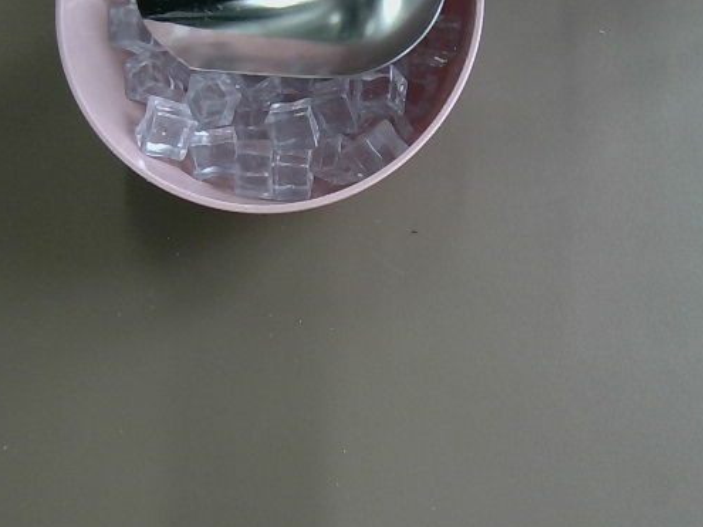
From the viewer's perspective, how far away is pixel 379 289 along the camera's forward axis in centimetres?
37.8

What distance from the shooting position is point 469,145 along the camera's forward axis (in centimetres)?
38.1

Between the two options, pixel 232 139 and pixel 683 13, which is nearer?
pixel 232 139

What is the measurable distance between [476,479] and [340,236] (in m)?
0.16

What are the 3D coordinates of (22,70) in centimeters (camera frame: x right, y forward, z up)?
(-20.2, 41.1, 11.9)

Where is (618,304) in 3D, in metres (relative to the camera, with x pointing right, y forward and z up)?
(0.151, 0.366, -0.023)

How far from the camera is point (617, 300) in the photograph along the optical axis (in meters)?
0.37

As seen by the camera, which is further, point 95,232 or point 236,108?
point 95,232

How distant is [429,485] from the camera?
365 millimetres

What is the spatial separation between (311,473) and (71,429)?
142 millimetres

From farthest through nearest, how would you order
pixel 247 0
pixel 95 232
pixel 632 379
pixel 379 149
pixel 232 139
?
pixel 95 232 → pixel 632 379 → pixel 232 139 → pixel 379 149 → pixel 247 0

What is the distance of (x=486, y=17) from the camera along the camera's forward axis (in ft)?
1.27

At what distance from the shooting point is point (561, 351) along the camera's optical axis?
36.6cm

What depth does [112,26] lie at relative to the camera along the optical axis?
1.116ft

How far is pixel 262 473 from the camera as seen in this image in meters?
0.37

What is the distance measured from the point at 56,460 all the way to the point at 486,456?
0.25 meters

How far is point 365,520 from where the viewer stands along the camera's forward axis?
0.37 meters

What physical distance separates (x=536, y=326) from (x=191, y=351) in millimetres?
199

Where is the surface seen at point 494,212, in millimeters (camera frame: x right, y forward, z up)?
(83, 376, 29)

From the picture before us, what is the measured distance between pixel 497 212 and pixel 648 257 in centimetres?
8.8

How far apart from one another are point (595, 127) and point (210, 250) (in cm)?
23.5

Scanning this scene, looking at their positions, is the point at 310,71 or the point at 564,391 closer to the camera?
the point at 310,71

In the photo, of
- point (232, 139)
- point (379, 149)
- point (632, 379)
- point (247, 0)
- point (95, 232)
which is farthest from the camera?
point (95, 232)
